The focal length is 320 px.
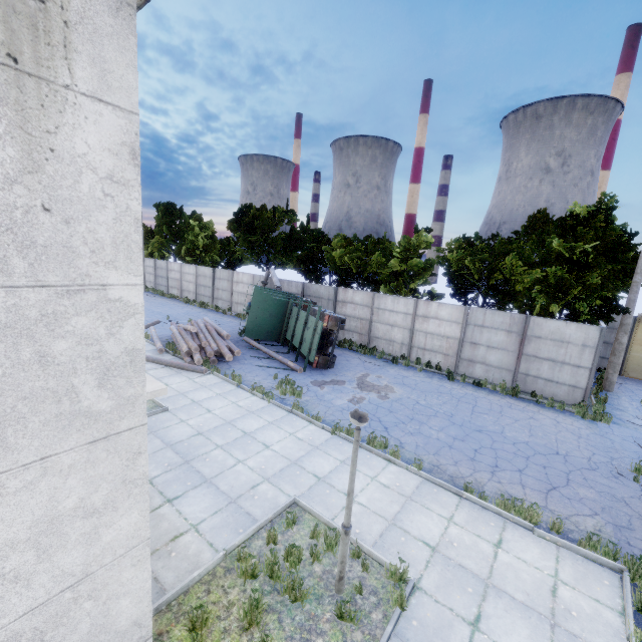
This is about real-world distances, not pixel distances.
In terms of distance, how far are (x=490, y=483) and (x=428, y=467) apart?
1.61 meters

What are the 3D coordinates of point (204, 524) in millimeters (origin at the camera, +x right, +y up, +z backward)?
(-2455, -4267, -6742)

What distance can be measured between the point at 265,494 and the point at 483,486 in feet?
19.0

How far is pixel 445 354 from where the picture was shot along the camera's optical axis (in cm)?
1780

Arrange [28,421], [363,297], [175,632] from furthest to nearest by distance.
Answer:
1. [363,297]
2. [175,632]
3. [28,421]

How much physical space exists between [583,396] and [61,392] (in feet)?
59.9

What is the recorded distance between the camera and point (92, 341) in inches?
105

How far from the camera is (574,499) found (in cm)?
845

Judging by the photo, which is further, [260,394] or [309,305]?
[309,305]

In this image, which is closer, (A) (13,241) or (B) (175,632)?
(A) (13,241)

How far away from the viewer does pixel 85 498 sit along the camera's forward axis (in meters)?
2.85

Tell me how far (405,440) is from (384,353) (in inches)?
371

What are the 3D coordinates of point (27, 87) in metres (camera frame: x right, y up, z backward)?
(-1.92, 1.52, -2.10)

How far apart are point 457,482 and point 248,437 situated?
616cm

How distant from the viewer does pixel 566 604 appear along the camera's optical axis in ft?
18.8

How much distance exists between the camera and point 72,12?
2197 millimetres

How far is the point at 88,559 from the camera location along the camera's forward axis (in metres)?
2.96

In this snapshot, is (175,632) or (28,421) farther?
(175,632)

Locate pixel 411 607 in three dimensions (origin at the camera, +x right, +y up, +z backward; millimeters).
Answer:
(1542, -4865, -5453)

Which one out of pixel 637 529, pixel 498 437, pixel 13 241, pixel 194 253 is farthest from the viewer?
pixel 194 253

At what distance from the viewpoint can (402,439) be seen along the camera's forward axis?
10594mm

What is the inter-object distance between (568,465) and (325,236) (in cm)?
2433

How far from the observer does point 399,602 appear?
5270 millimetres
